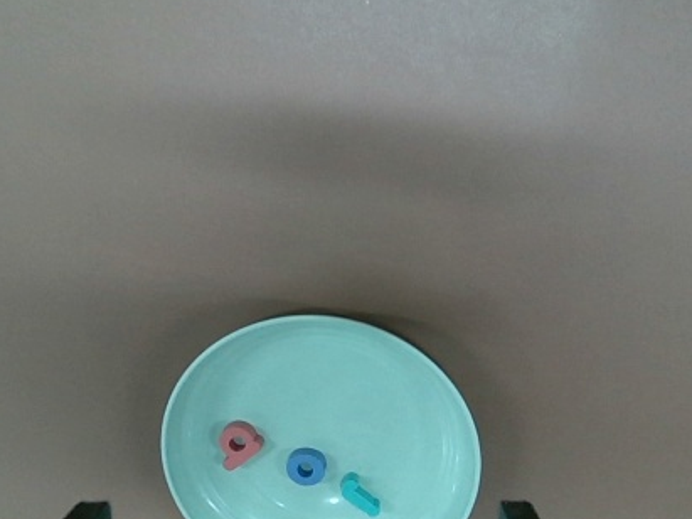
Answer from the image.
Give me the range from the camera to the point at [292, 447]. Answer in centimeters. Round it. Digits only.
42
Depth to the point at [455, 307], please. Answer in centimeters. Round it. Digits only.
39
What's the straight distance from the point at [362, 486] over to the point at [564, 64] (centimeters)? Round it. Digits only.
29
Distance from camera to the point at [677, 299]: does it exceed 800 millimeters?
Nope
